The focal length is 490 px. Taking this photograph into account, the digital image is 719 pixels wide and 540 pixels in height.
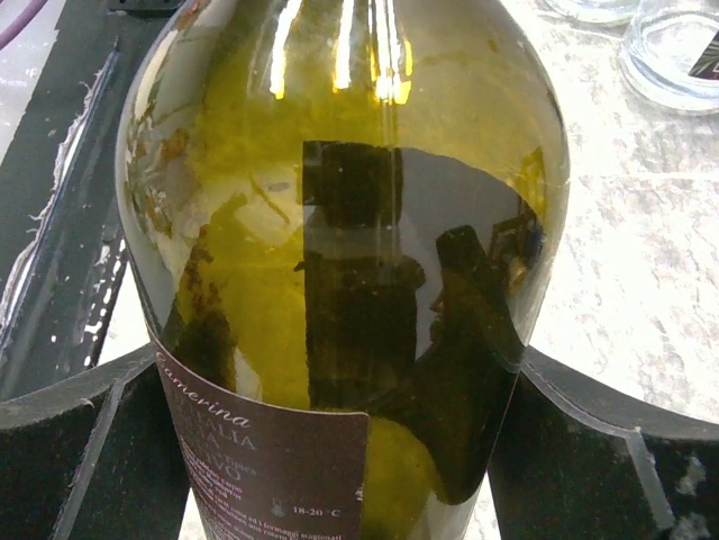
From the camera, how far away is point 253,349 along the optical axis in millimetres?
63

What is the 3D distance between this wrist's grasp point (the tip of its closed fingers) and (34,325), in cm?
26.3

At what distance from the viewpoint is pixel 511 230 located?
0.07 meters

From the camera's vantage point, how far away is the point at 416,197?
0.200 feet

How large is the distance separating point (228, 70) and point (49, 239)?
33.7 cm

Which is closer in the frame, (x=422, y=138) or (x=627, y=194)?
(x=422, y=138)

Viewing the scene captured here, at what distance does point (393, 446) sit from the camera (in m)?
0.07

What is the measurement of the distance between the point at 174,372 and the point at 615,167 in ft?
1.08

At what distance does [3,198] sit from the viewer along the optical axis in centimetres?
35.1

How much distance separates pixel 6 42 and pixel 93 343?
0.825 ft

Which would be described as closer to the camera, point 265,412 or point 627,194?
point 265,412

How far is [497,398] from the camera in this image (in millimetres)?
84

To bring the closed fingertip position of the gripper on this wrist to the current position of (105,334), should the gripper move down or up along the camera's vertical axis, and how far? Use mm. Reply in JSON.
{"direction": "down", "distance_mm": 23}

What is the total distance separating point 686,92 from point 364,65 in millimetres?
351

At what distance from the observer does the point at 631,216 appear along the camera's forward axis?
309mm

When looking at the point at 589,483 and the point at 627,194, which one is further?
the point at 627,194

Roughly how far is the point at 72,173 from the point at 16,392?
0.16 metres

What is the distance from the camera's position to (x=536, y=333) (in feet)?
0.94

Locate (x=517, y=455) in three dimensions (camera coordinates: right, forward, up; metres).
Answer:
(0.033, 0.103, -0.039)

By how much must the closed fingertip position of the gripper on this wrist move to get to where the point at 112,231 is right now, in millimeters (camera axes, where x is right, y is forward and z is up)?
(-166, 187, 45)

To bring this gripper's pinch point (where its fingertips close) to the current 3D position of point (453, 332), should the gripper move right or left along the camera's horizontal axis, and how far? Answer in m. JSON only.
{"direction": "right", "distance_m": 0.018}

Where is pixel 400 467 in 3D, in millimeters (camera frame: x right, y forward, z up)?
(6, 74, -30)

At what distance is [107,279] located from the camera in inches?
12.74

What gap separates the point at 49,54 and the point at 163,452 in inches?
16.90

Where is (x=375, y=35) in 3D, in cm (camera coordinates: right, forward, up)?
(0.2, 6.1, 2.9)
